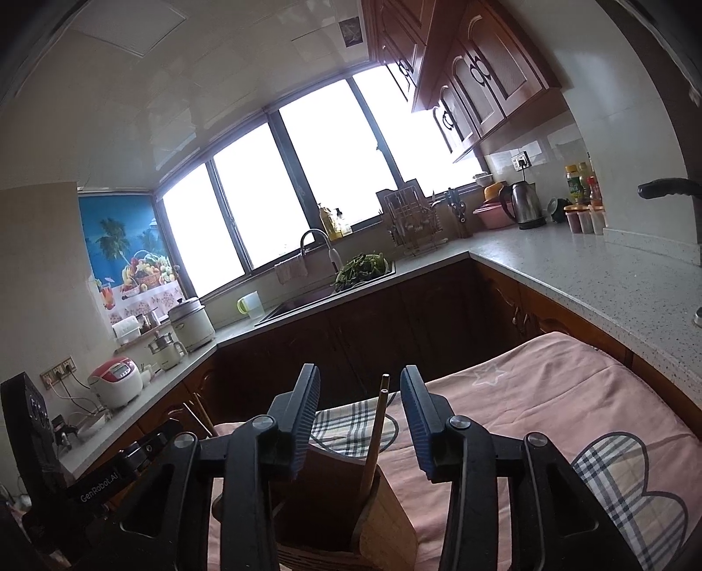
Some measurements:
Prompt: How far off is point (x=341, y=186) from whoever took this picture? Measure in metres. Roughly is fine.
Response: 1.8

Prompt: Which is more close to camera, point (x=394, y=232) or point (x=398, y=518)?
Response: point (x=398, y=518)

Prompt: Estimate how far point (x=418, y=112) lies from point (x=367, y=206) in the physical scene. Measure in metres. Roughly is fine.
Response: 0.9

